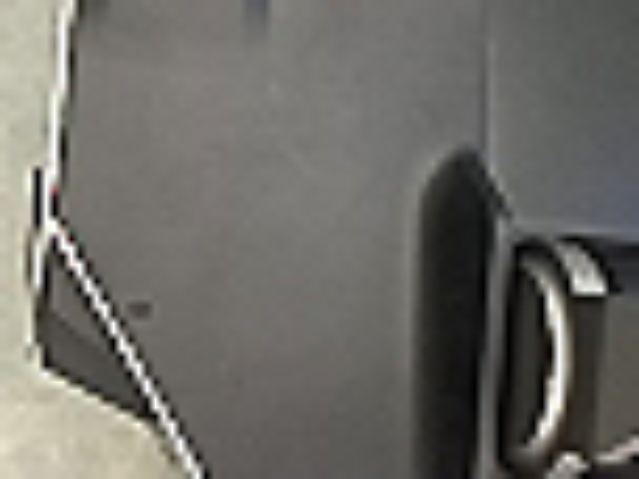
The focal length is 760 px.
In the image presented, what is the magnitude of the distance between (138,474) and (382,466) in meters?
0.39

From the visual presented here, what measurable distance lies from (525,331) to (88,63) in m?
0.26

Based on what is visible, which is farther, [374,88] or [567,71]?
[567,71]

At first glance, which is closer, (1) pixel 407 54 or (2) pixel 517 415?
(2) pixel 517 415

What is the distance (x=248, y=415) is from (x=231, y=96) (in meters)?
0.17

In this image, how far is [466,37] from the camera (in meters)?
0.45

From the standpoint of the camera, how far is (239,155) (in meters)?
0.41

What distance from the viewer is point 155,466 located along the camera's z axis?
0.71 metres

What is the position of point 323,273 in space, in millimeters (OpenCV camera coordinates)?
(3, 18, 405)

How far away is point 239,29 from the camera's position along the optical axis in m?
0.42

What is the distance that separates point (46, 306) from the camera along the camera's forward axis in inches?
16.22

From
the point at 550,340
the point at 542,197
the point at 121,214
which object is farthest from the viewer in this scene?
the point at 542,197

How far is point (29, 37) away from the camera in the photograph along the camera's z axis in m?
0.70

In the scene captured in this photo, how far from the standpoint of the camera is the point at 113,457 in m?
0.71

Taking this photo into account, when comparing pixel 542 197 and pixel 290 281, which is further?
pixel 542 197

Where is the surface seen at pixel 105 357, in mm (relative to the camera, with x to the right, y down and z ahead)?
(-113, 64, 423)

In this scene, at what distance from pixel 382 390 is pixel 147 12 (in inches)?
9.11

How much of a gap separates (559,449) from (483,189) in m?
0.14

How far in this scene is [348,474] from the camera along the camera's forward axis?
1.269ft

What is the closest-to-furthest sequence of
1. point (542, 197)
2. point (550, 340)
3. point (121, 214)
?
point (550, 340) → point (121, 214) → point (542, 197)

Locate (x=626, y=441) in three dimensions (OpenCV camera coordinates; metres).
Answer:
(0.130, 0.086, 0.305)

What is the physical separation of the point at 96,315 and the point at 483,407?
199 millimetres

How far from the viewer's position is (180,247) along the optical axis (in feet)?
1.31
